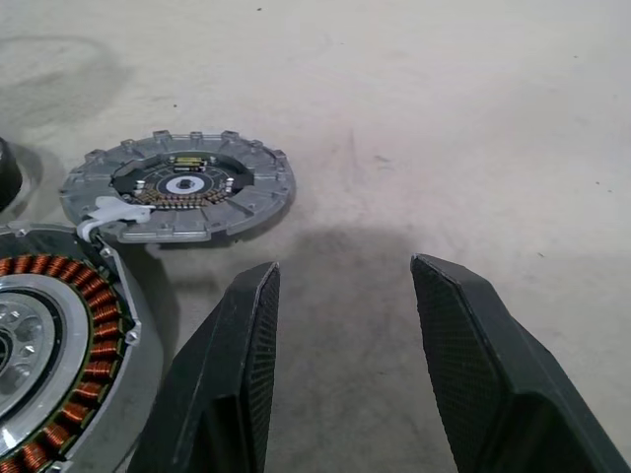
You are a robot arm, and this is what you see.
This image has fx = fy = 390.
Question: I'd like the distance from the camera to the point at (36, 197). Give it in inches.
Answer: Roughly 7.3 inches

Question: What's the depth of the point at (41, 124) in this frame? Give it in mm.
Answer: Roughly 219 millimetres

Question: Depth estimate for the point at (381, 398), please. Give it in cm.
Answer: Roughly 12.9 centimetres

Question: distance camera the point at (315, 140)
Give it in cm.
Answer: Roughly 20.8 centimetres

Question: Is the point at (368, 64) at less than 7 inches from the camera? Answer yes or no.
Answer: No

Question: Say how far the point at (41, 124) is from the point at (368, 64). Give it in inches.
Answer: Roughly 7.7 inches

